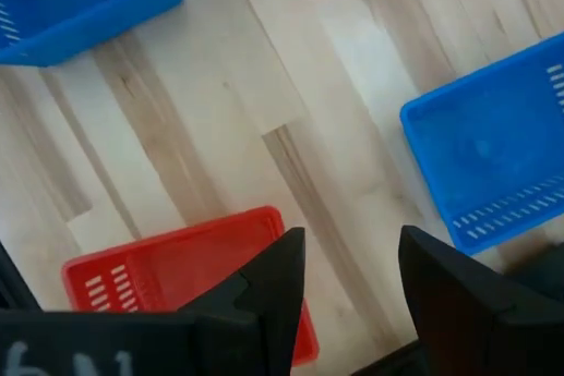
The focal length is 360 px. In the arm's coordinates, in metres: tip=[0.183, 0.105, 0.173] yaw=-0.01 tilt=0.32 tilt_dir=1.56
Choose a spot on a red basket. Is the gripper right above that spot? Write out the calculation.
Red basket: pixel (150, 274)
Where the gripper would land: (334, 194)
Error right in the picture: about -0.155 m
Error up in the picture: about -0.068 m
Picture right, in the arm's axes = (cos(yaw), sin(yaw)) = (cos(-0.01), sin(-0.01)) = (1.000, -0.010)
Picture up, in the arm's axes = (-sin(yaw), cos(yaw)) = (0.010, 1.000)
Move = error right * picture right + error up * picture up = -0.155 * (1.000, -0.010) + (-0.068) * (0.010, 1.000) = (-0.156, -0.066) m
Target = tip + move = (0.183, 0.105) + (-0.156, -0.066) = (0.027, 0.039) m
Length of the move = sqrt((-0.156)^2 + (-0.066)^2) = 0.169 m
Lined up (within 0.02 m)? 0.169 >= 0.02, so no
